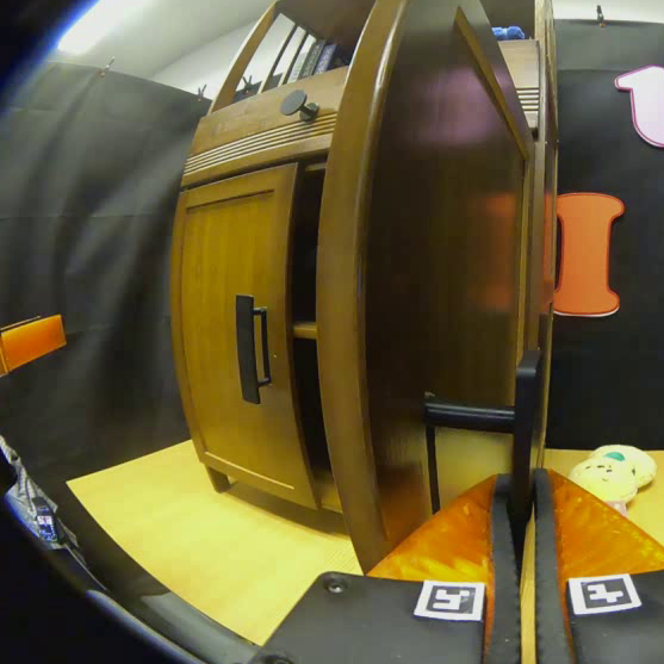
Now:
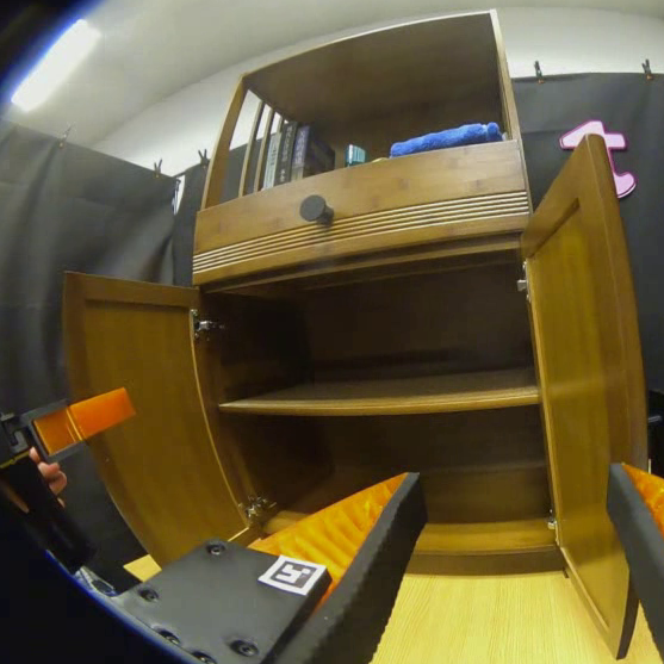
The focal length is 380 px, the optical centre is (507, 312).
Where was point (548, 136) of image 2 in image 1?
[603, 75]
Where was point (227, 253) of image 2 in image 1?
[215, 154]
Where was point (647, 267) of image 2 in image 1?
out of view
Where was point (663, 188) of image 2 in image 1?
out of view
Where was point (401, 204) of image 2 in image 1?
hidden
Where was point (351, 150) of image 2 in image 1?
hidden
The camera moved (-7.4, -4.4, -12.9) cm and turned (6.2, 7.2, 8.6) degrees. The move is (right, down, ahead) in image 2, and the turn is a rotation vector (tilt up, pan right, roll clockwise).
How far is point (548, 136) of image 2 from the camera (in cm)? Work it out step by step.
In image 1: (603, 75)
Lens distortion: too large to triangulate
Depth ≈ 106.4 cm
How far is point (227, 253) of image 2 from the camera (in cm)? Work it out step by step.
In image 1: (215, 154)
Lens distortion: too large to triangulate
Depth ≈ 50.6 cm
